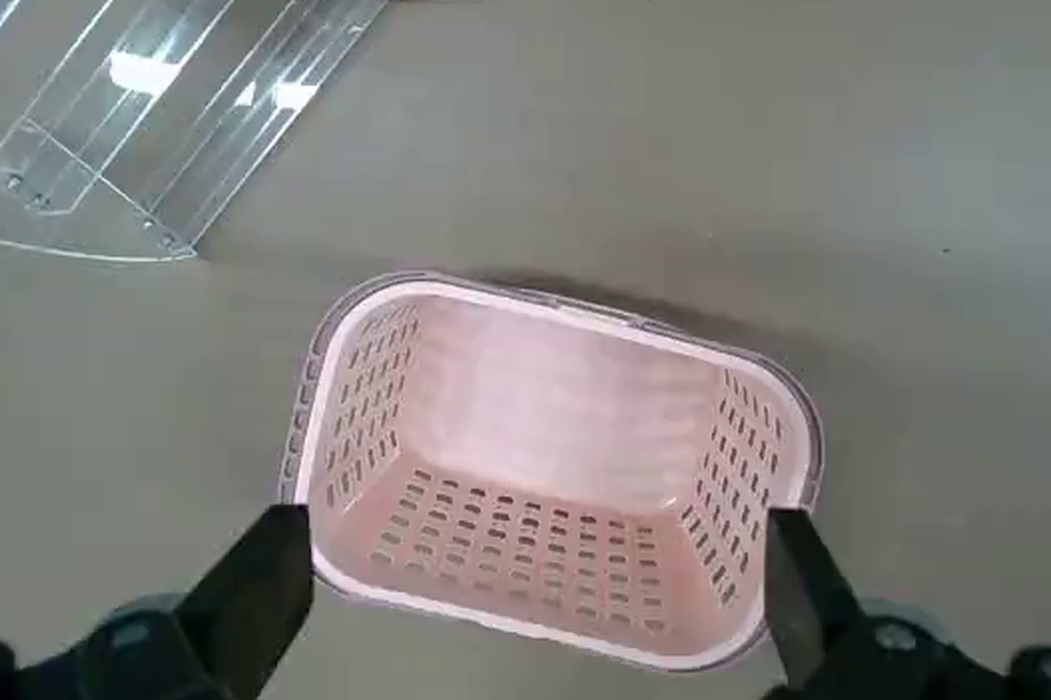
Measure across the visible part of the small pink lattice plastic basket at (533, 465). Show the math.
Physical span ≈ 19.1 cm
Opposite edges: (513, 630), (589, 306)
Span in the image = √((589 - 513)² + (630 - 306)²) = 333 px
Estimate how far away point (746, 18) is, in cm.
58.5
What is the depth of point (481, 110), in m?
0.592
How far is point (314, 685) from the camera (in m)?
0.640
